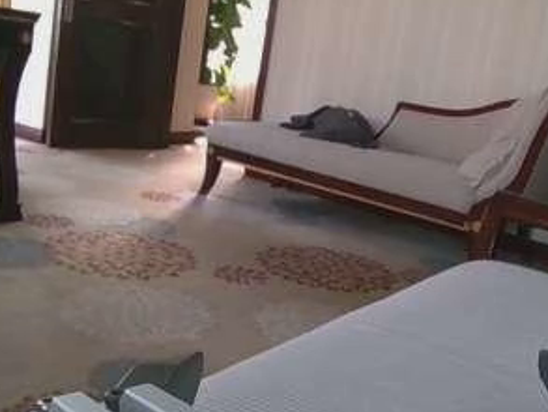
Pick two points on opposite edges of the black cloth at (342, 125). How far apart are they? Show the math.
Actual size ≈ 47.4 cm
Endpoints: (292, 116), (373, 131)
Size in the image = √((373 − 292)² + (131 − 116)²) = 82 px
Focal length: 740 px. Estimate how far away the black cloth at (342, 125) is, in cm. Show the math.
Depth = focal length × actual size / size in the image = 740 × 47.4 / 82 = 427.8 cm
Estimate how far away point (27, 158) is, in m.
4.073
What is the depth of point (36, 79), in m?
4.456
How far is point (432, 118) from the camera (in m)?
3.874
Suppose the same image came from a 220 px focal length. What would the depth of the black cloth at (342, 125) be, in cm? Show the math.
Depth = focal length × actual size / size in the image = 220 × 47.4 / 82 = 127.2 cm
